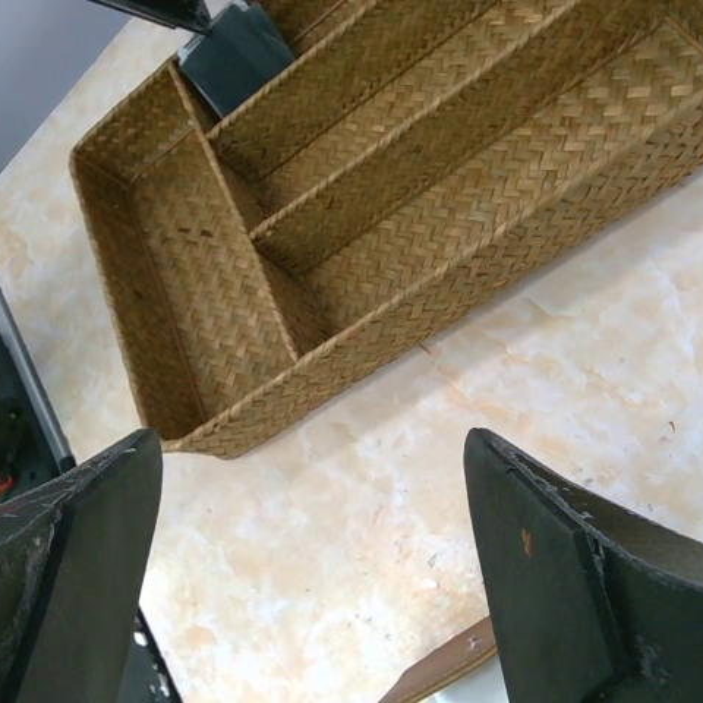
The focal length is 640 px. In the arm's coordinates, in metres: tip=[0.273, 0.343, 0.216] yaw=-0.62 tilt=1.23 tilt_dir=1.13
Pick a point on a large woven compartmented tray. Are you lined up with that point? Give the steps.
Large woven compartmented tray: pixel (469, 125)
Going straight down, the gripper lands at: (494, 510)
Offset right in the image ≈ 0.011 m, after correcting for the viewing angle (in raw pixels, the point is left of the landing spot)
Offset up in the image ≈ 0.200 m
Image right, in the arm's axes = (cos(yaw), sin(yaw)) = (cos(-0.62), sin(-0.62)) = (0.814, -0.581)
Image up, in the arm's axes = (-sin(yaw), cos(yaw)) = (0.581, 0.814)
Move = offset right * image right + offset up * image up = 0.011 * (0.814, -0.581) + 0.200 * (0.581, 0.814) = (0.125, 0.156) m
Goal = tip + move = (0.273, 0.343) + (0.125, 0.156) = (0.398, 0.499) m
Distance to move = sqrt(0.125^2 + 0.156^2) = 0.200 m
Lined up (within 0.02 m)? 0.200 >= 0.02, so no
